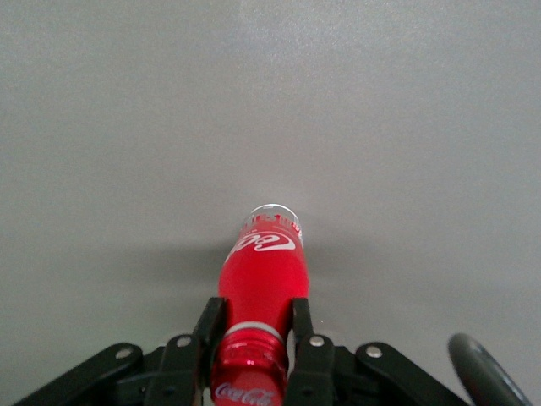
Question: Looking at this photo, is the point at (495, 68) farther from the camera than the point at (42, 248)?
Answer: nope

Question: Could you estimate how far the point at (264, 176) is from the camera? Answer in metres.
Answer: 0.281 m

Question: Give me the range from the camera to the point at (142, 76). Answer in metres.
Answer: 0.265 m

